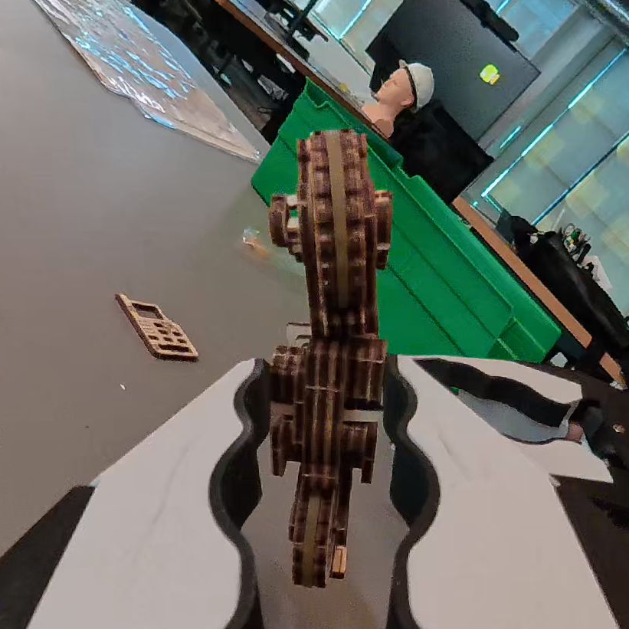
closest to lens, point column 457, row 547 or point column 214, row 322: point column 457, row 547
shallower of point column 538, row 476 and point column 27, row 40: point column 538, row 476
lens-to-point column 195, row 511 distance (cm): 8.5
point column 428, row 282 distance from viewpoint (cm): 49.9
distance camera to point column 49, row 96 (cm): 42.3
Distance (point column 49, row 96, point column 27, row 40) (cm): 8.1
